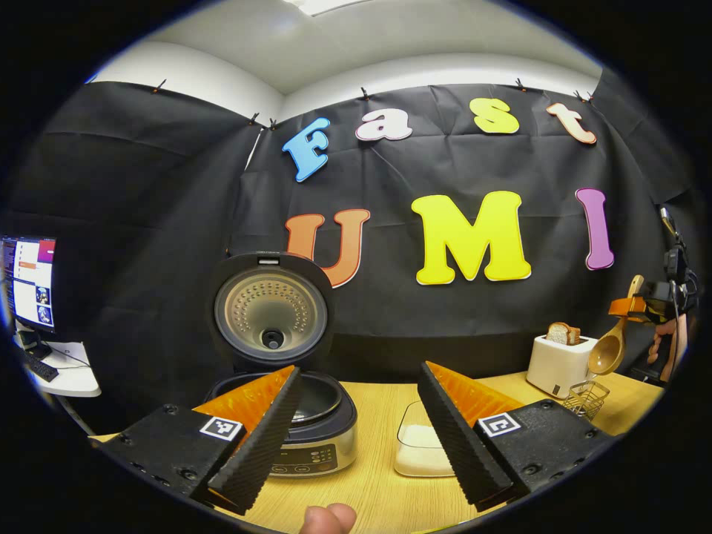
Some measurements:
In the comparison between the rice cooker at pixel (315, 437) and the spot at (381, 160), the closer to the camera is the rice cooker at pixel (315, 437).
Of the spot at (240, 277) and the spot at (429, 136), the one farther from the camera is the spot at (429, 136).
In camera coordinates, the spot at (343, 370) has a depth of 0.672 meters.
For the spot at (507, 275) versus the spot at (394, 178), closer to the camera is the spot at (507, 275).
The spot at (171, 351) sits 0.606 meters from the camera.
